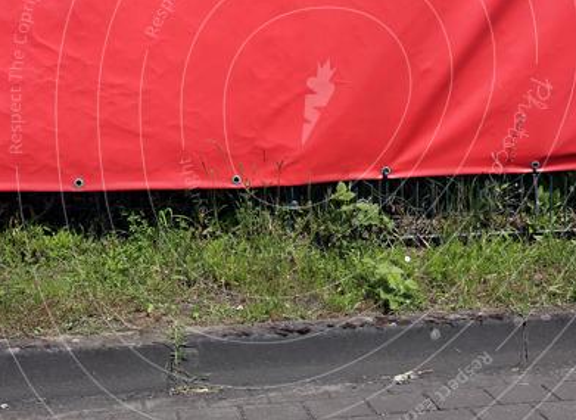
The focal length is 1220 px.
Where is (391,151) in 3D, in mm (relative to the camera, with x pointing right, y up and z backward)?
(460, 263, -5445)

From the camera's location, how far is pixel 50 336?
4807 mm

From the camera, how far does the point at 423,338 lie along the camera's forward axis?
4974 mm

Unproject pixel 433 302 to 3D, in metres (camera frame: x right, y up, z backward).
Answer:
(0.61, -0.39, -5.15)

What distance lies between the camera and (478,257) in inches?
214

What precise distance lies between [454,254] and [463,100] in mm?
686

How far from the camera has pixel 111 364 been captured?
15.5 ft

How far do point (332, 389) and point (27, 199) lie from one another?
5.56 ft

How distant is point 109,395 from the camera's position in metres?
4.67

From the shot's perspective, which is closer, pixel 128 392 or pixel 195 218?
pixel 128 392

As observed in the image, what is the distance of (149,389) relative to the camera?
4738 mm

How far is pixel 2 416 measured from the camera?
4527mm

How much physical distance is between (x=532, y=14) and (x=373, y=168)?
989 millimetres

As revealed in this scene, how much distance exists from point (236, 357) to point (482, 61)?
174 centimetres

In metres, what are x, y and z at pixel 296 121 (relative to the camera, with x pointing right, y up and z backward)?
(0.04, 0.39, -5.37)

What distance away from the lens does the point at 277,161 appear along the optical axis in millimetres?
5397

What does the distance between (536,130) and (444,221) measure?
59 cm

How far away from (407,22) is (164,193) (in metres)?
1.33

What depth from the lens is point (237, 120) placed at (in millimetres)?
5349
